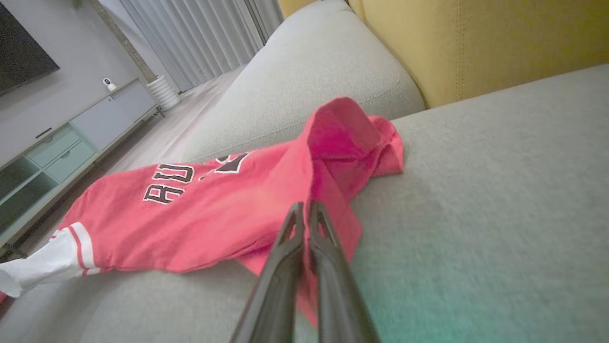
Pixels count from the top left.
Compare the point at (535, 144) with the low cabinet at (72, 138): which one is closer to the camera?
=> point at (535, 144)
How long would a straight line from the point at (109, 31) to the low cabinet at (72, 138) be? I need it in centimeters. Just the number.
=> 175.1
What distance is there between the point at (289, 104) and the point at (166, 62)? I need it in centimeters. Just the number.
=> 398.7
Work out how far the point at (507, 92) is from the camera's viewpoint. I need it in centimeters. Just the number.
=> 24.2
